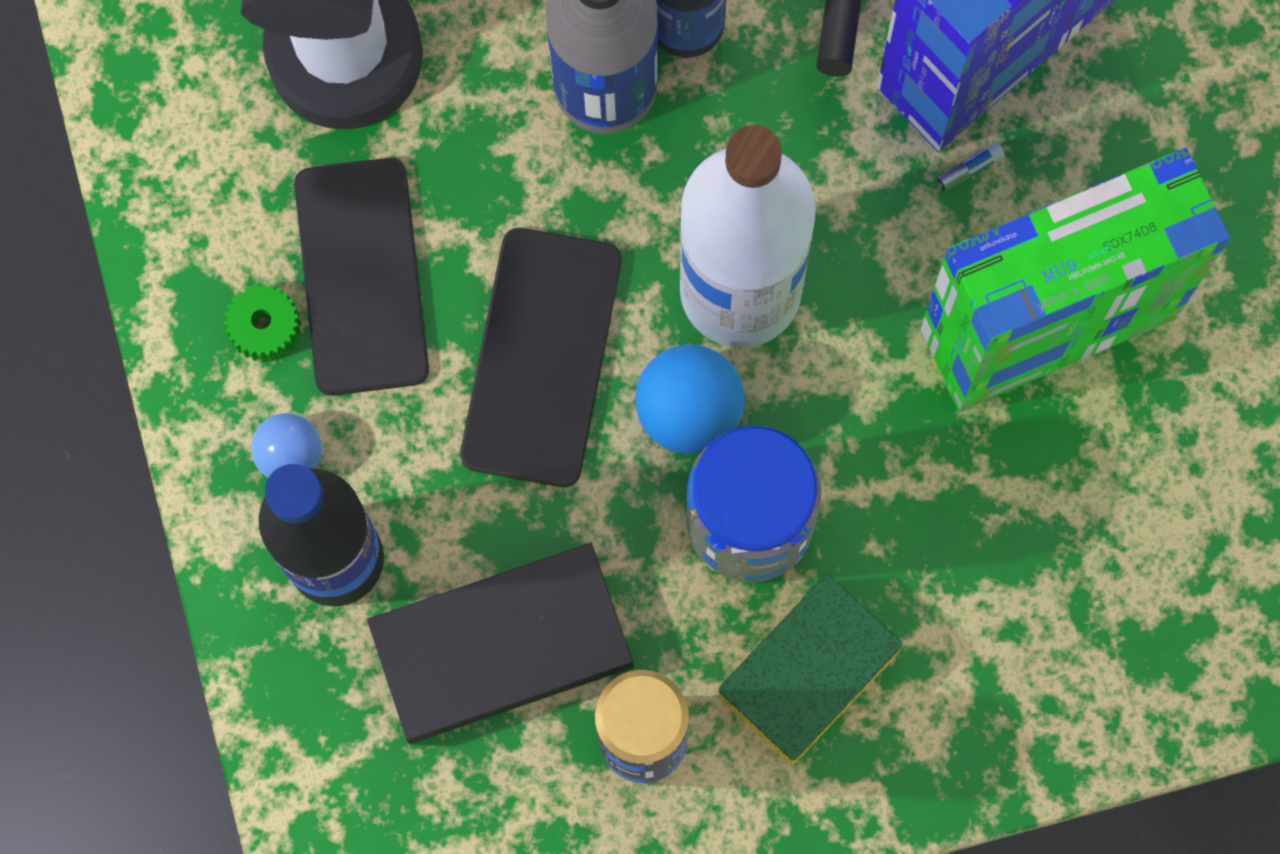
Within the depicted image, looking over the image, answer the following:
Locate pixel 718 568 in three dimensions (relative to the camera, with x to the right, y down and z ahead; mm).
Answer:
(47, 86, 1943)

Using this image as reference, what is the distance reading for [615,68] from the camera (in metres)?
1.896

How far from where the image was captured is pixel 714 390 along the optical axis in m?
1.926

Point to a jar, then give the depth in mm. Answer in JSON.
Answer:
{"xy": [752, 503], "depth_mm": 1857}

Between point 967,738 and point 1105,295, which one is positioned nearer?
point 1105,295

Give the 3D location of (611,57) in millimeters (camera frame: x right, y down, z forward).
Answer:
(-17, -216, 1882)

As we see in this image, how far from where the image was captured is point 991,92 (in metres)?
1.982

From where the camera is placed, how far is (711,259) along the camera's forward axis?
1.812 meters

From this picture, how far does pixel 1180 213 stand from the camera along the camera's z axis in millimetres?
1805

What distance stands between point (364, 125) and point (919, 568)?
44.4 centimetres

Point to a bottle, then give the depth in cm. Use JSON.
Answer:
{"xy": [745, 240], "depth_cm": 178.8}

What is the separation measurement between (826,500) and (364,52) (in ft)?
1.291

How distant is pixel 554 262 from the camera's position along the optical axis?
1999 mm

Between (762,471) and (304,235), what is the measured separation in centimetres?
34.6

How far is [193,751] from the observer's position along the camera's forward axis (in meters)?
2.837

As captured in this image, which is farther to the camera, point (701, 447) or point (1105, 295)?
point (701, 447)

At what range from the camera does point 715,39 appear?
2.022m

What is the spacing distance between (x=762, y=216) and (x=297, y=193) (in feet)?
1.212
